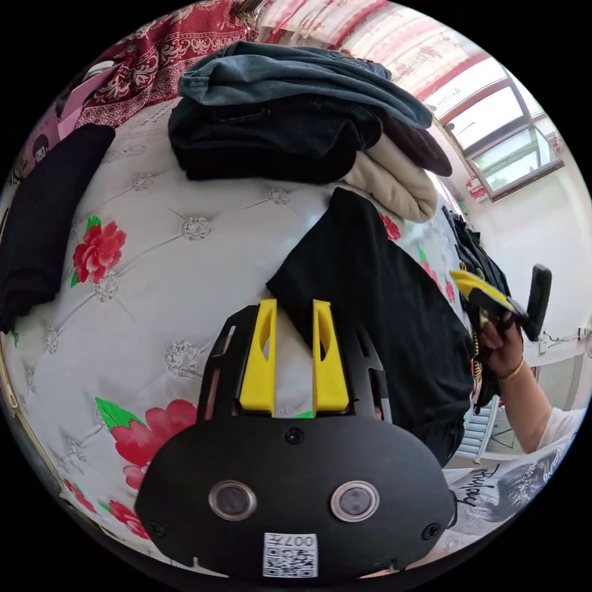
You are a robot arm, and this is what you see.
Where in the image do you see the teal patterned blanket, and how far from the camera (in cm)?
no teal patterned blanket in view
What is the depth value of the flowered bed seen at (160,259)? Measure in cm. A rough figure will do.
12 centimetres
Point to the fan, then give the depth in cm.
can't see any fan
